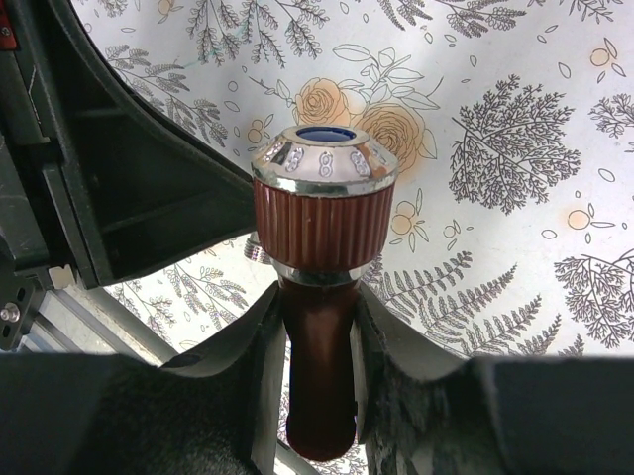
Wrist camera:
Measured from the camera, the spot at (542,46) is 175 mm away.
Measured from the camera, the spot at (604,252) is 175 mm away.
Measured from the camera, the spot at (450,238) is 195 mm away.
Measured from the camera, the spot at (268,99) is 218 mm away.
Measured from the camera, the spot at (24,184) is 120 mm away.
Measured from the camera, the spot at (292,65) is 212 mm away.
